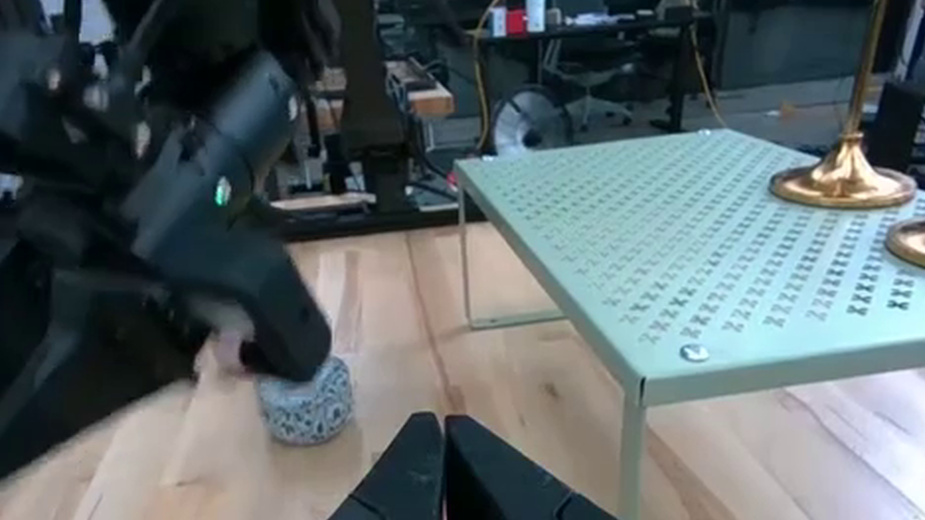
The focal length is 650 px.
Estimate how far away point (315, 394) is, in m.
0.391
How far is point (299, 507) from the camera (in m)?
0.363
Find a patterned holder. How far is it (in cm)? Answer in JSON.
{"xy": [305, 410], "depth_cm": 39.1}
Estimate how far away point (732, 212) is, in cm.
33.0
